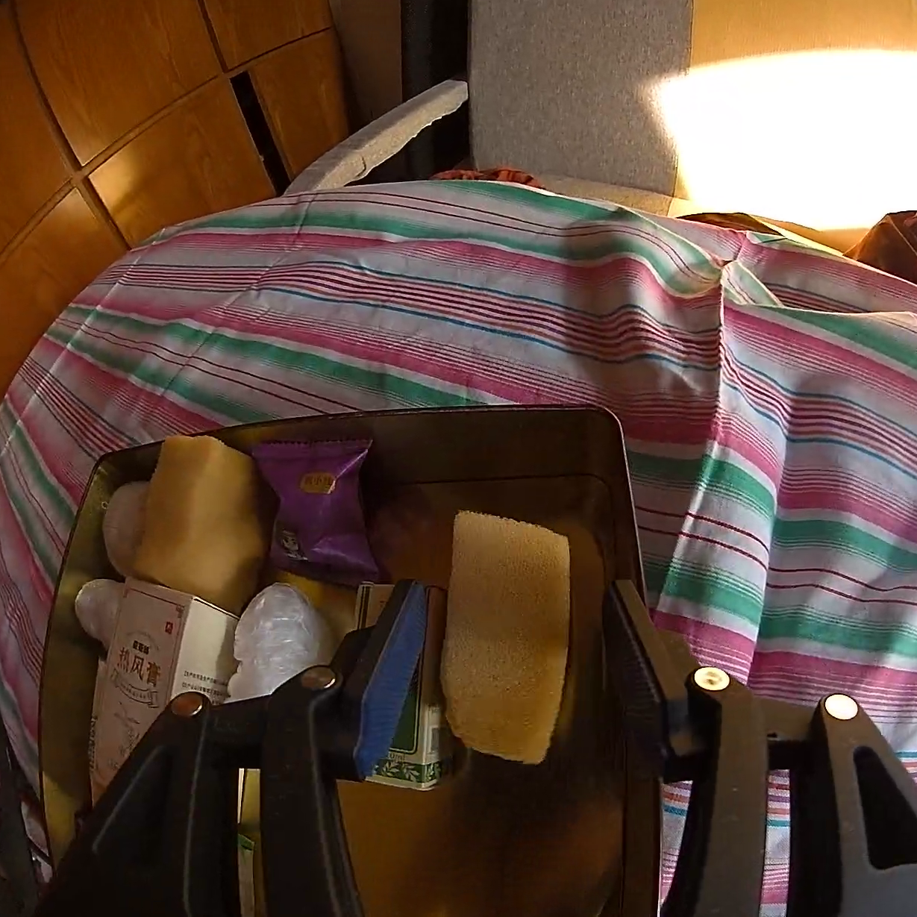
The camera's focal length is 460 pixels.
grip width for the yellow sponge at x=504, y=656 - 0.033m
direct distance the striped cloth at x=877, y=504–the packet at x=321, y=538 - 0.255m
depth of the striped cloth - 0.173m
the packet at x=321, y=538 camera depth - 0.167m
